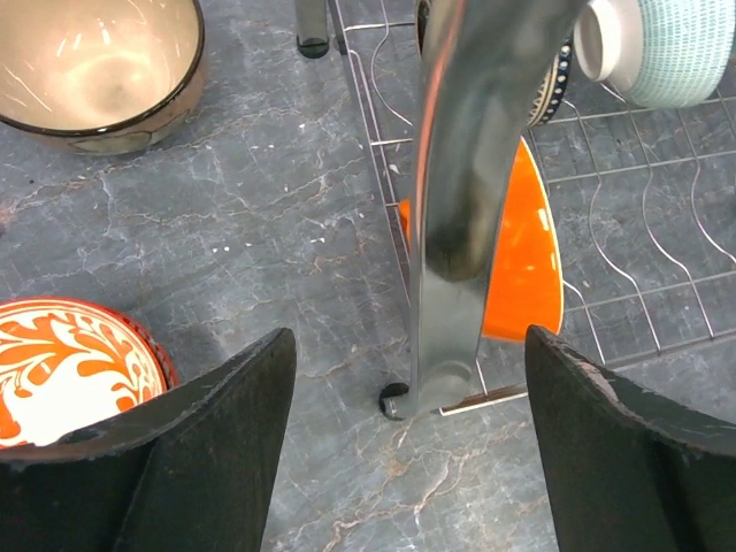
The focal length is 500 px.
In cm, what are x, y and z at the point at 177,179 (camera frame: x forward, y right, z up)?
(33.7, -12.3, 6.3)

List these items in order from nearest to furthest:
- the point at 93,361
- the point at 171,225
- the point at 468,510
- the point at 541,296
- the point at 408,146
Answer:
the point at 541,296
the point at 93,361
the point at 468,510
the point at 171,225
the point at 408,146

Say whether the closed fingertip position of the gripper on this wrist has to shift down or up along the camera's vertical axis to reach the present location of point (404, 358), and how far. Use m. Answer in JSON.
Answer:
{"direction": "down", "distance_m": 0.034}

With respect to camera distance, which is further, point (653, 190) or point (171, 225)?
point (653, 190)

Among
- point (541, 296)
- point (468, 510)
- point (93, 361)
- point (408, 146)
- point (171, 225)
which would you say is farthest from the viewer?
point (408, 146)

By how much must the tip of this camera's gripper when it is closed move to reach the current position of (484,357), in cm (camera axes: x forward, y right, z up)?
(17.4, 6.5, -3.4)

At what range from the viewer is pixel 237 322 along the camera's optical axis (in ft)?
1.042

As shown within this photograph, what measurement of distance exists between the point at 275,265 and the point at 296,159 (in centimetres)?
7.6

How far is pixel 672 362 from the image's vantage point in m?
0.330

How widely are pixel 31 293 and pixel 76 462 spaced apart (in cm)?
30.7

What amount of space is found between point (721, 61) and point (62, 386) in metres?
0.403

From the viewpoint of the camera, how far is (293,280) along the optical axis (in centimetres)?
32.6

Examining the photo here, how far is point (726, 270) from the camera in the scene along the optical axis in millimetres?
349

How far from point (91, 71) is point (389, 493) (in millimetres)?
326

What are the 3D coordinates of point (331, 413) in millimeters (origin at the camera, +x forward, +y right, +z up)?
(308, -22, -84)

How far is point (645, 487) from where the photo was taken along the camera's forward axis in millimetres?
68

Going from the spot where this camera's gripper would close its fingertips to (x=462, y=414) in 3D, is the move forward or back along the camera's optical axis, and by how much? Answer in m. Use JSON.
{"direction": "forward", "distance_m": 0.164}

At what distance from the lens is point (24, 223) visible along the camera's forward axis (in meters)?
0.323

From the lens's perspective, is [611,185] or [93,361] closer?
[93,361]

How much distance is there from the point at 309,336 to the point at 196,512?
0.770 feet

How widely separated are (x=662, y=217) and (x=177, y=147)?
1.154 ft

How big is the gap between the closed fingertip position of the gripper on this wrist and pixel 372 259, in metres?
0.187

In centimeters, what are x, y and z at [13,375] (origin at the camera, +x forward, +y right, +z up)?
(27.0, -18.0, -5.1)

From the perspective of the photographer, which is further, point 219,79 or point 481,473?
point 219,79

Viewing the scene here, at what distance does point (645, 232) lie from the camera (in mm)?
352

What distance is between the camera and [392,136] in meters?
0.356

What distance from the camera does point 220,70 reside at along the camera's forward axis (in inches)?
14.09
